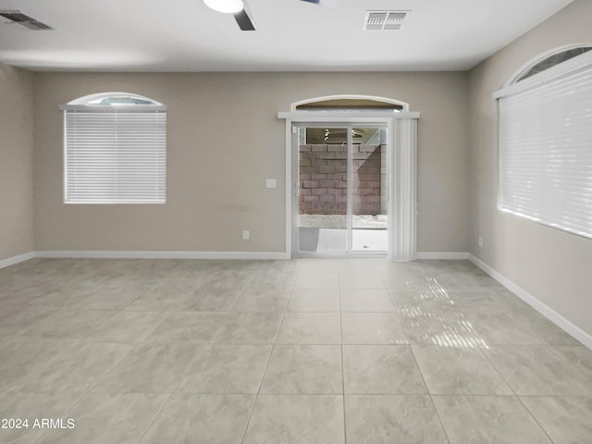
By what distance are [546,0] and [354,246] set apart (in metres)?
3.62

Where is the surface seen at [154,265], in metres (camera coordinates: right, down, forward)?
(-1.86, 0.56, 5.38)

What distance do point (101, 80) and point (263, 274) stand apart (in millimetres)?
3541

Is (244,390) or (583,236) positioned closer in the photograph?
(244,390)

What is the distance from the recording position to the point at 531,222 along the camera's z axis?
3791mm

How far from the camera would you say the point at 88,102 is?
5.86m

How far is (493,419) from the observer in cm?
197

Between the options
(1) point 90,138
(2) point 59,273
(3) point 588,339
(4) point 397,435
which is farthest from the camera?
(1) point 90,138

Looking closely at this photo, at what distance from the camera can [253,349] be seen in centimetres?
279

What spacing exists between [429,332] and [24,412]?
257 centimetres

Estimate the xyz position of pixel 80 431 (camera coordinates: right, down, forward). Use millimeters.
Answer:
(-987, 961, 1887)

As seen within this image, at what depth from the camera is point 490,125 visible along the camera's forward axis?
4.77 m

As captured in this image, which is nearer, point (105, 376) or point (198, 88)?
point (105, 376)

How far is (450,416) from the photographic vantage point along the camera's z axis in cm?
200

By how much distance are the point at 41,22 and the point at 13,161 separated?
7.55ft

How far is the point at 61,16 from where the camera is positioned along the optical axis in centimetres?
371

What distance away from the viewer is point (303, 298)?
156 inches

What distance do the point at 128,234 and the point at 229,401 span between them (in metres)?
4.25

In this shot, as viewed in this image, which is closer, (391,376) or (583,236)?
(391,376)

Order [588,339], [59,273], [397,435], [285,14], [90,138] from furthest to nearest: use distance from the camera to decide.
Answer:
[90,138] → [59,273] → [285,14] → [588,339] → [397,435]

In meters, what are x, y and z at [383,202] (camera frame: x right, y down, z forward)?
(1.24, -0.28, 5.84)

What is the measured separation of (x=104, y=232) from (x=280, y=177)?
261 centimetres

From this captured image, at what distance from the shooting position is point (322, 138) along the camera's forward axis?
19.0 ft
